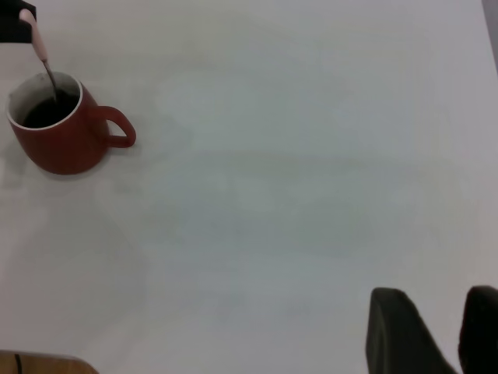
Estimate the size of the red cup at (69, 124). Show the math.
Physical size ≈ 11.8 cm
Endpoints: (41, 73), (93, 166)
Size in pixels = √((93 − 41)² + (166 − 73)²) = 107 px
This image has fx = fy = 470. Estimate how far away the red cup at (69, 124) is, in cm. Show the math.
Depth = focal length × physical size ÷ size in pixels = 470 × 11.8 ÷ 107 = 51.8 cm
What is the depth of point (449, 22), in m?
0.71
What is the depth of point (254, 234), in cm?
53.2
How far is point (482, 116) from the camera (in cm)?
61.8
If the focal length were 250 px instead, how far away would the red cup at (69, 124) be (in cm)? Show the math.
Depth = focal length × physical size ÷ size in pixels = 250 × 11.8 ÷ 107 = 27.6 cm
